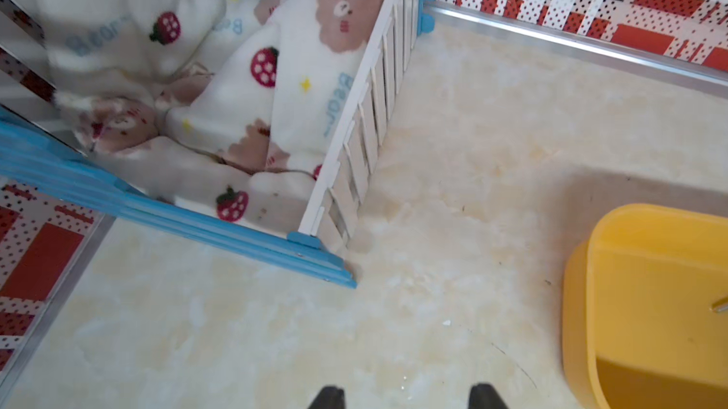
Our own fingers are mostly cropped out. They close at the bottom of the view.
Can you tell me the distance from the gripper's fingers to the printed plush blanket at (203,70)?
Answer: I'd put it at 0.370 metres.
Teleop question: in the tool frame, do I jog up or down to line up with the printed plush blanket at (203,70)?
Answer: Go up.
